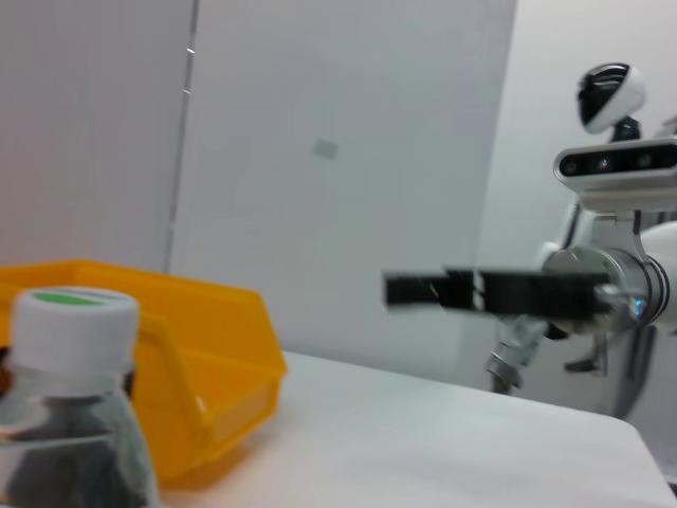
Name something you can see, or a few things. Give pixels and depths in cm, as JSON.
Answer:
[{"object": "trash can", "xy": [202, 359], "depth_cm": 54.8}]

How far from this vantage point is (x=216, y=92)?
851 millimetres

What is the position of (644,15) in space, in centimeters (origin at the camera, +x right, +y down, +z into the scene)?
(107.5, -83.1, 223.1)

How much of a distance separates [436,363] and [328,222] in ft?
0.74

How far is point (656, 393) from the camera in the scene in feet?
6.61

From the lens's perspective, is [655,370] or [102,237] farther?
[655,370]

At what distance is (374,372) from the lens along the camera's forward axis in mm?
791

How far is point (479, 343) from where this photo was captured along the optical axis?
2.15m

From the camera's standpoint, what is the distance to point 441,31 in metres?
0.79

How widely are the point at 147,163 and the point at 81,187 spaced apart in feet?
0.42

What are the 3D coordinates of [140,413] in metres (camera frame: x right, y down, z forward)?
(-0.128, 0.104, 0.434)

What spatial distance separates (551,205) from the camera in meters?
2.36

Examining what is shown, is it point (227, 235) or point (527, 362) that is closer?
point (227, 235)

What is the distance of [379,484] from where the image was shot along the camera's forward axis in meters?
0.49

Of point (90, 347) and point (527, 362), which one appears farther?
point (527, 362)

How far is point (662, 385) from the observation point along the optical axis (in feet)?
6.59

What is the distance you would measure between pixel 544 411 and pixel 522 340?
125.1 centimetres

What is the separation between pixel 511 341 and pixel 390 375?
126.1 centimetres
